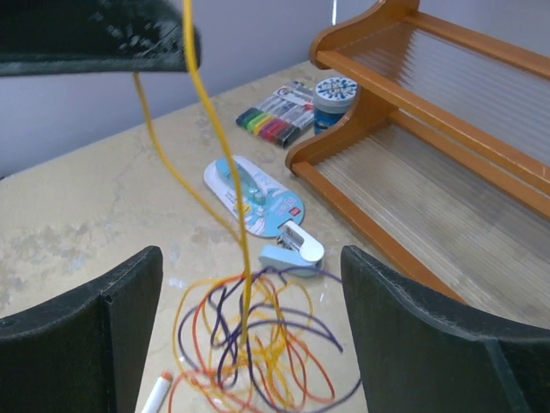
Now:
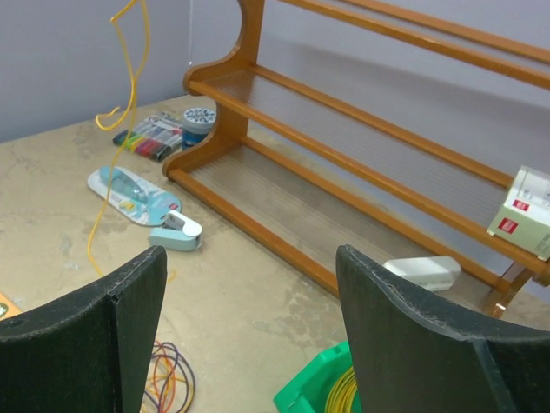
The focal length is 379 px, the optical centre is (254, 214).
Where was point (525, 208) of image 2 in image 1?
out of view
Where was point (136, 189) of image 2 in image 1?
[253, 188]
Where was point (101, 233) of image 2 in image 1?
[210, 243]
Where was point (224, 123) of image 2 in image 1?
[367, 97]
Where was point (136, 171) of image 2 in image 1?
[257, 161]
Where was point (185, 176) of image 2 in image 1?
[311, 170]
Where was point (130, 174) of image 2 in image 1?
[249, 166]
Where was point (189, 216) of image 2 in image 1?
[313, 227]
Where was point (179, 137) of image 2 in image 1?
[311, 115]
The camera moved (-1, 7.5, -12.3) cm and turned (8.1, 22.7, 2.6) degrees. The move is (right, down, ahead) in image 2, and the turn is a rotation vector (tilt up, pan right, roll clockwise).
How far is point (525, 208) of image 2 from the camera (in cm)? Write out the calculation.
Match in image 1: out of view, so can't triangulate
Estimated depth ≈ 34.2 cm
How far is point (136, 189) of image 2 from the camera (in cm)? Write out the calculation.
Match in image 1: (253, 188)
Lens distortion: small
With the camera's turn undone = (253, 188) rotated by (-8.1, -22.7, -2.6) degrees = (94, 246)
Parallax in y = 246 - 189 = 57 px
Pixels from centre = 246 - 214 = 32 px
Depth = (focal length · move down - pixels from centre · move ahead) / parallax = (379 · 7.5 - 32 · (-12.3)) / 57 = (2842.5 - (-393.6)) / 57 = 3236.1 / 57 = 56.8 cm
